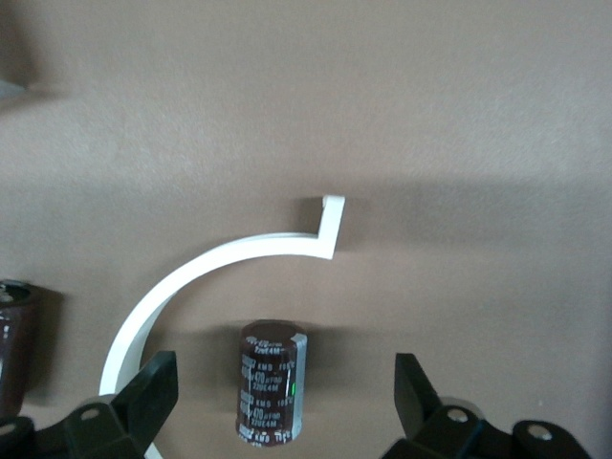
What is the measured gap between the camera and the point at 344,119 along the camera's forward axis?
165 mm

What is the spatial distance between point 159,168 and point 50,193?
0.172ft

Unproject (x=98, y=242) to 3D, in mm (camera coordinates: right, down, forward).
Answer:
(-99, 4, 173)

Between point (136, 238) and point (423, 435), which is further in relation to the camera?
point (136, 238)

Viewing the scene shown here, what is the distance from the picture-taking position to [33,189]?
169mm

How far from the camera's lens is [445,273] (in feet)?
0.58

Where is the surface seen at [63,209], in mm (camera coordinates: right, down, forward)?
(-114, -11, 171)

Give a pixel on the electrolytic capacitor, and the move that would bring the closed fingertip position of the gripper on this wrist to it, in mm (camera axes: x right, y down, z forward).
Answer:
[271,384], offset (-5, 0, -11)

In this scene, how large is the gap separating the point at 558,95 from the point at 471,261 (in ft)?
0.27

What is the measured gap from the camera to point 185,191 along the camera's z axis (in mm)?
170

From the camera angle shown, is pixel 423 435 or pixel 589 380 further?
pixel 589 380

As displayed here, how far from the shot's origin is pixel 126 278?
0.17 meters

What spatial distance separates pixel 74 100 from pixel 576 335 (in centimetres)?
26.1

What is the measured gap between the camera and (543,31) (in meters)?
0.16

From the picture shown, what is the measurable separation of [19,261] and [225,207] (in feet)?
0.33

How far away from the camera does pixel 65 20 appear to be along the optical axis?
158mm

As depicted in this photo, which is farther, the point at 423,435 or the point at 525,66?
the point at 525,66

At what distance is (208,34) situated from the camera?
0.16 meters
